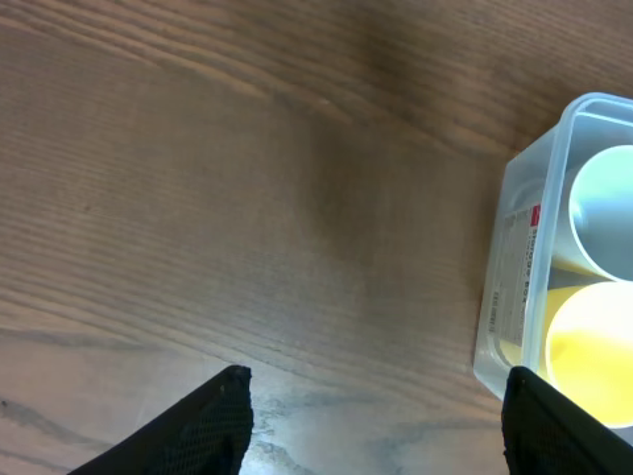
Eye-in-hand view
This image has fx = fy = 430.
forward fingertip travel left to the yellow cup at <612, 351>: 12 centimeters.
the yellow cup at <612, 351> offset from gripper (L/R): 14 centimeters right.
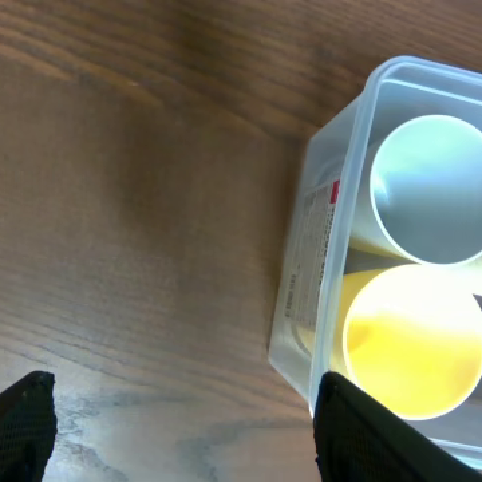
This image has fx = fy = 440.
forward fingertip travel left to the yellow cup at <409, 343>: 13 centimeters.
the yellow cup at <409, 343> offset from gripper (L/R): 13 centimeters right.
